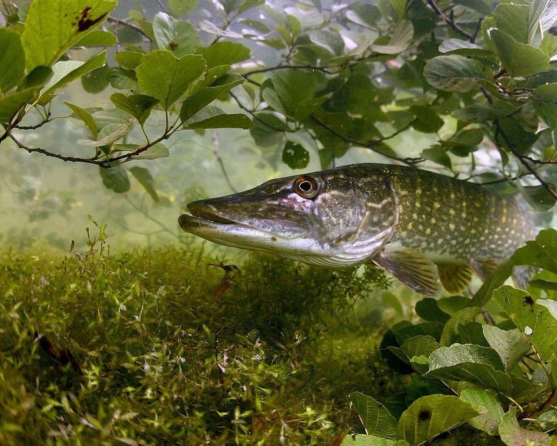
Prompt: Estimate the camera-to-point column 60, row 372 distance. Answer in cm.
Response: Roughly 33 centimetres

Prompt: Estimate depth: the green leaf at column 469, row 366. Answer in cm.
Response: Roughly 33 centimetres

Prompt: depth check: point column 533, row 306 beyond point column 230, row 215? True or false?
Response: False

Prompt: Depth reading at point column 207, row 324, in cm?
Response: Roughly 41 centimetres

